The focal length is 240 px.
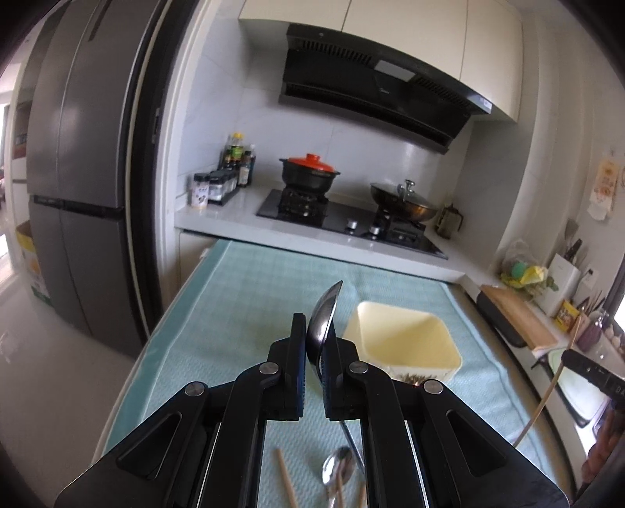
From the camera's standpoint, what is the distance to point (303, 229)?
2.468ft

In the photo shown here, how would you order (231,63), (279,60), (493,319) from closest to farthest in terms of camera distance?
(493,319) → (231,63) → (279,60)

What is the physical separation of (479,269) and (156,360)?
1.135 metres

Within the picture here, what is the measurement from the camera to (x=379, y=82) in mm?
800

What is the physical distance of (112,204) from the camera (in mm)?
564

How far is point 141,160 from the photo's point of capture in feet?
1.664

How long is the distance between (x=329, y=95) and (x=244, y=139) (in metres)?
0.464

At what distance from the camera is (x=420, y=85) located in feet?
2.493

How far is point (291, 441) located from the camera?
0.250 meters

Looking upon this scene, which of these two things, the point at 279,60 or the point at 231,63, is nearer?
the point at 231,63

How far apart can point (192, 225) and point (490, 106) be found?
1.257 meters

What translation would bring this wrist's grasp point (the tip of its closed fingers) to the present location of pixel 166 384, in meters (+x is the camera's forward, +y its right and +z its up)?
(0.136, -0.207, -0.146)

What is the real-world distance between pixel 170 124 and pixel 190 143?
0.507ft

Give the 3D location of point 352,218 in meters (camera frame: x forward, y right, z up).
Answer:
(0.987, 0.176, 0.167)

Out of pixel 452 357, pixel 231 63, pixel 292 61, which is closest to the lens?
pixel 452 357

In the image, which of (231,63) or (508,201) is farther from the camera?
(508,201)

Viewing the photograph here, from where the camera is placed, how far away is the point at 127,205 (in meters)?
0.565

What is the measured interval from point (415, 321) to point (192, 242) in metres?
0.664

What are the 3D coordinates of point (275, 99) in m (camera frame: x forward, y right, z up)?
(0.985, -0.173, 0.779)

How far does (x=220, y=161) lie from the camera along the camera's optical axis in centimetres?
96.2

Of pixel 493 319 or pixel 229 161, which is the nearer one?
pixel 493 319

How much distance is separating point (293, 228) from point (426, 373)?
57.7 cm

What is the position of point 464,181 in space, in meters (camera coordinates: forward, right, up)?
(1.114, 0.867, 0.433)

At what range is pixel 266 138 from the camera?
3.513ft

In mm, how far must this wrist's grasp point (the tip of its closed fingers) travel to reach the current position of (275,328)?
329

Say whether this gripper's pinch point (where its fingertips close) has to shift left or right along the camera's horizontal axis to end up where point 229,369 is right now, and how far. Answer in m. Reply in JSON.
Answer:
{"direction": "left", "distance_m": 0.124}

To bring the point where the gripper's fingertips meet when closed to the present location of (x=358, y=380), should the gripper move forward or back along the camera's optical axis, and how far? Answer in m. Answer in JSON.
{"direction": "back", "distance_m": 0.062}
